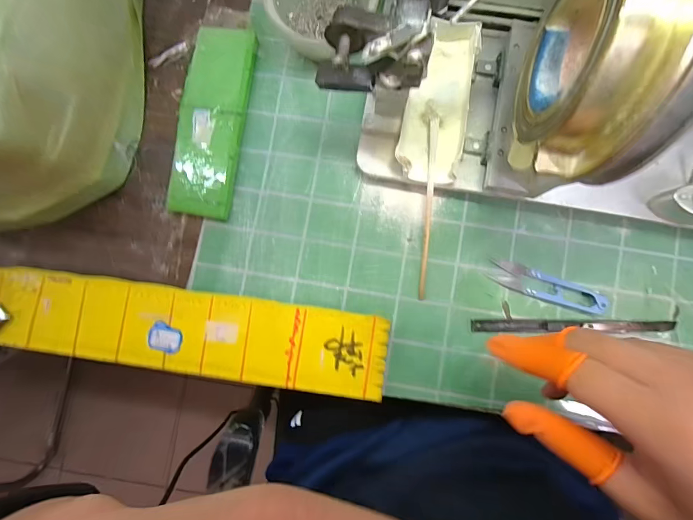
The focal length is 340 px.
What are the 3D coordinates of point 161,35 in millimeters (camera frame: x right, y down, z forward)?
(-183, -223, 339)

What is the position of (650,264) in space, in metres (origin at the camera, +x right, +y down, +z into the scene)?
(0.276, 0.004, 0.307)

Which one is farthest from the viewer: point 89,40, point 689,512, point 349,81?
point 89,40

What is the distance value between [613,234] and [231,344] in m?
0.35

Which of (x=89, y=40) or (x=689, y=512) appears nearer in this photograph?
(x=689, y=512)

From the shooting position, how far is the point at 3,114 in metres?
0.23

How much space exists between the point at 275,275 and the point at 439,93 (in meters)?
0.22

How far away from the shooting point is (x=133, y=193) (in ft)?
1.07

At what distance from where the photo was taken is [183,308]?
294 millimetres

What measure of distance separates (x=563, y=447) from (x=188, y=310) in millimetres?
281

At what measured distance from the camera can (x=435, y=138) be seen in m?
0.29

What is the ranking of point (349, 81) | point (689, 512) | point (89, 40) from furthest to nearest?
point (89, 40), point (349, 81), point (689, 512)

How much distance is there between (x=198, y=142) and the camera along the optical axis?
0.32m

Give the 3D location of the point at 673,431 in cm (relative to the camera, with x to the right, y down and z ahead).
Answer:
(13.7, 7.2, 14.2)

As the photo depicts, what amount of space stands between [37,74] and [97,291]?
167mm

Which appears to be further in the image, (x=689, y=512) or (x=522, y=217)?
(x=522, y=217)

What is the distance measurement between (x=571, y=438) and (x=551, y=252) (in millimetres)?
178

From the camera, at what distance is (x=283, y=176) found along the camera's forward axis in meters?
0.32

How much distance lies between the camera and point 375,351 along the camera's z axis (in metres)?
0.29

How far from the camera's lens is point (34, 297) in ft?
0.98

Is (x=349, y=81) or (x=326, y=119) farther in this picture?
(x=326, y=119)

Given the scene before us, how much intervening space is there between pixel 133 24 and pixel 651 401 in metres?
0.46

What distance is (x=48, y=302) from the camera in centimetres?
29.9
